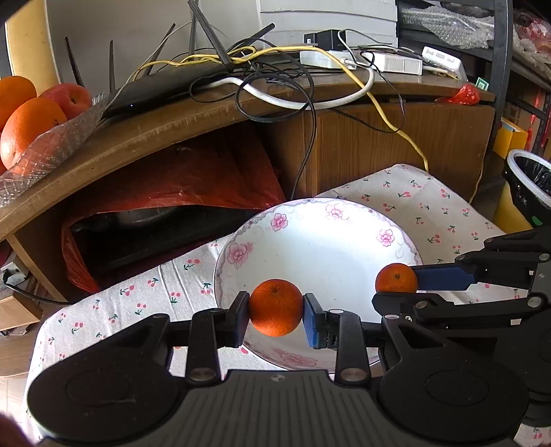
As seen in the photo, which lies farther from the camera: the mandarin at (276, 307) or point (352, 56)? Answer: The farther one is point (352, 56).
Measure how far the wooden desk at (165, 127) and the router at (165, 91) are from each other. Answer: It's about 4.6 in.
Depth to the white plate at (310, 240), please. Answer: Depth: 10.4 in.
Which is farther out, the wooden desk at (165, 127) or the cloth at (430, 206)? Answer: Looks like the cloth.
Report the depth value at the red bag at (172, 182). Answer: The camera is 11.9 in from the red bag at (172, 182).
